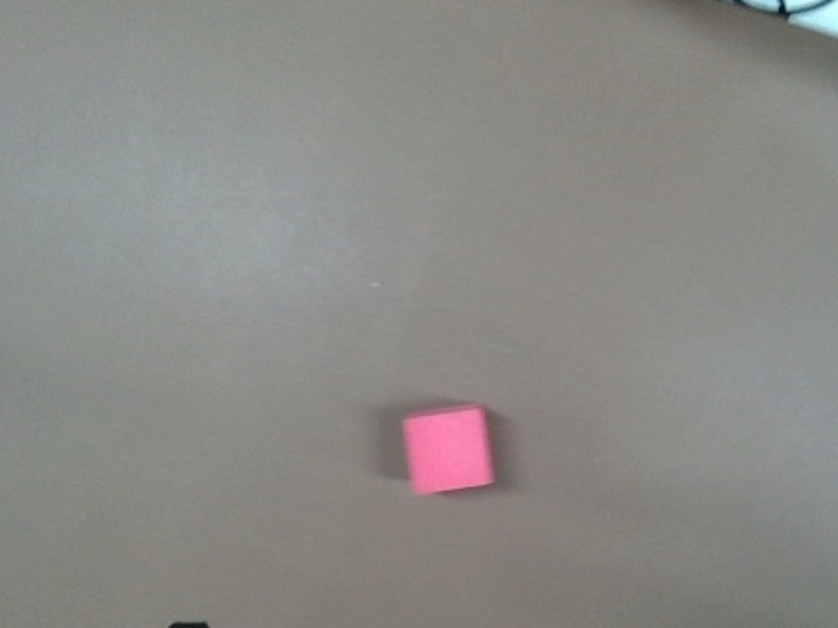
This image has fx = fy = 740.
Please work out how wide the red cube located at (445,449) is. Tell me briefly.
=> Close to 61mm.
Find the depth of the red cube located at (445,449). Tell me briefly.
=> About 566mm from the camera.
